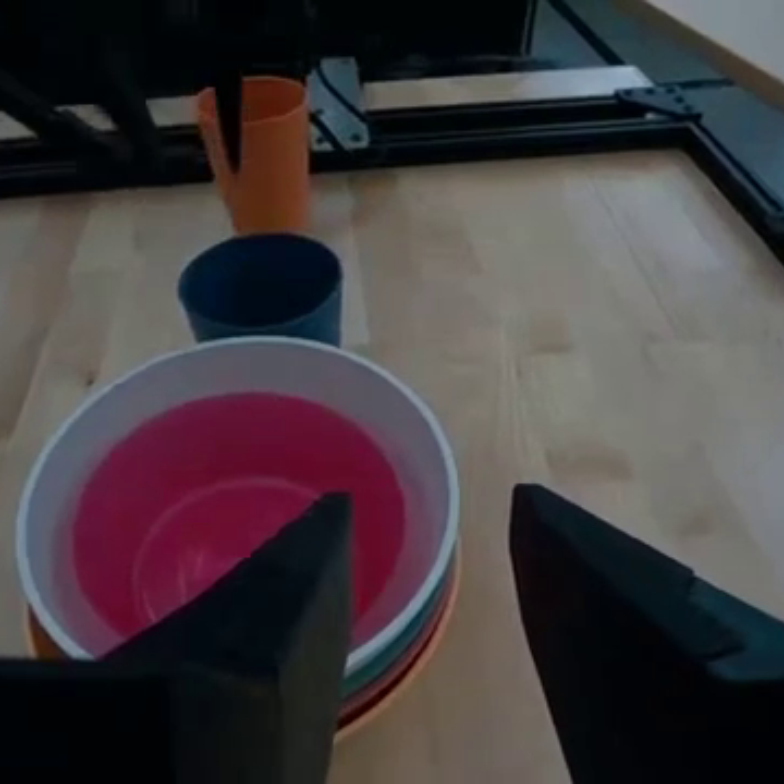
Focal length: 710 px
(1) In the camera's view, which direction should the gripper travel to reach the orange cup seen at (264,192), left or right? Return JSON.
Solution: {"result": "left"}
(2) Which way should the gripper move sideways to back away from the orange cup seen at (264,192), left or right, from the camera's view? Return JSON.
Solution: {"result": "right"}
